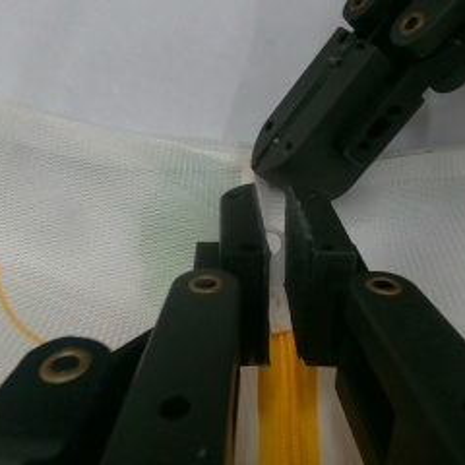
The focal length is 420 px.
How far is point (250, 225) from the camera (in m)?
0.082
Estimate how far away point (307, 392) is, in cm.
8.8
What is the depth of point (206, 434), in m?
0.046
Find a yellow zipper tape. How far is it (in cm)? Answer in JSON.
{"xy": [289, 421], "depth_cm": 8.6}
